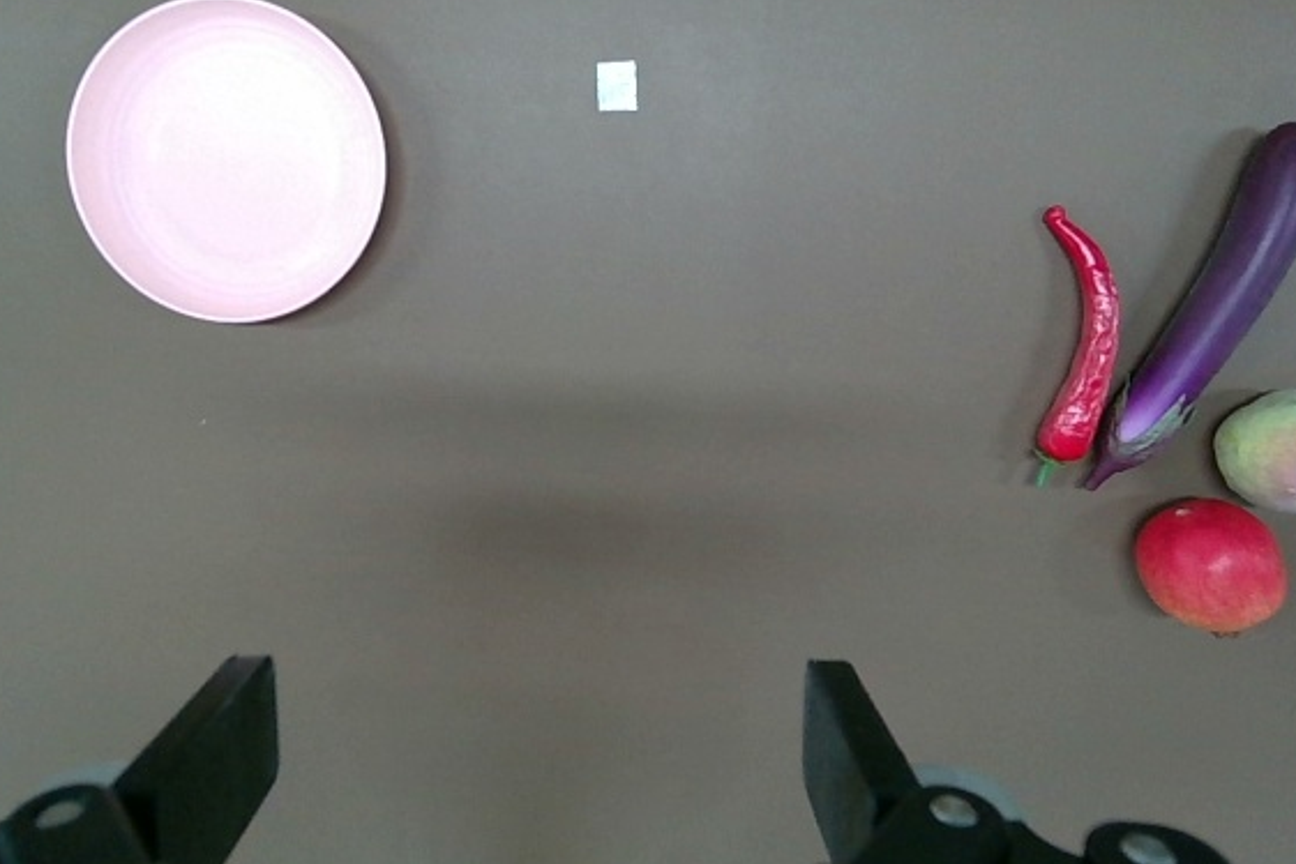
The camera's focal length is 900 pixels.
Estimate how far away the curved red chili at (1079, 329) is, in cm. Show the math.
True span ≈ 14.3 cm
Edges: (1075, 460), (1083, 230)
Apparent span = √((1083 − 1075)² + (460 − 230)²) = 230 px
Depth = focal length × true span / apparent span = 900 × 14.3 / 230 = 56.0 cm
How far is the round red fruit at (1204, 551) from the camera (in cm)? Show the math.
True span ≈ 8.1 cm
Edges: (1187, 499), (1232, 632)
Apparent span = √((1232 − 1187)² + (632 − 499)²) = 140 px
Depth = focal length × true span / apparent span = 900 × 8.1 / 140 = 52.1 cm
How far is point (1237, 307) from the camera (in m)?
0.526
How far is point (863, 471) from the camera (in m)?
0.587
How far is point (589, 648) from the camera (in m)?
0.609
